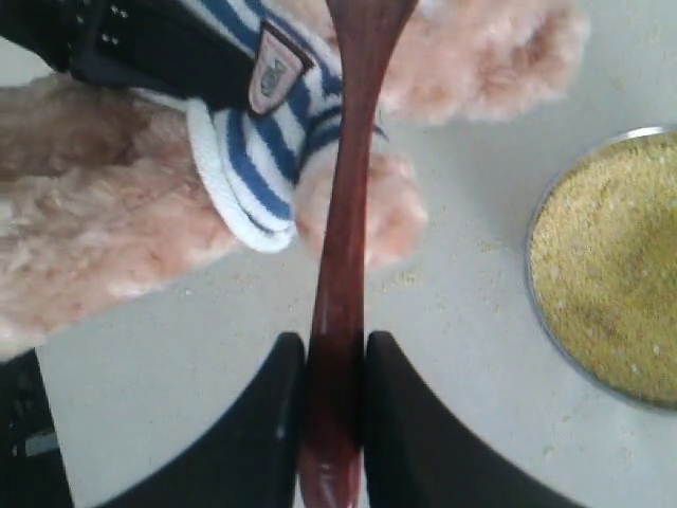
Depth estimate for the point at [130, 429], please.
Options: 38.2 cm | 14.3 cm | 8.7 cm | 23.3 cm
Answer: 38.2 cm
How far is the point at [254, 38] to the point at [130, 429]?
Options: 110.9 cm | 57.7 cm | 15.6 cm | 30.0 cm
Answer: 30.0 cm
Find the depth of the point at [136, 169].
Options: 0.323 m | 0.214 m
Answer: 0.214 m
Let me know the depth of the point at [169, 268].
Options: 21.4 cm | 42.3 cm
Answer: 21.4 cm
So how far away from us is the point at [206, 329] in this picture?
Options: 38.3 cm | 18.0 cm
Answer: 38.3 cm
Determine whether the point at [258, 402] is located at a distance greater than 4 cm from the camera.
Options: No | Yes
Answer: Yes
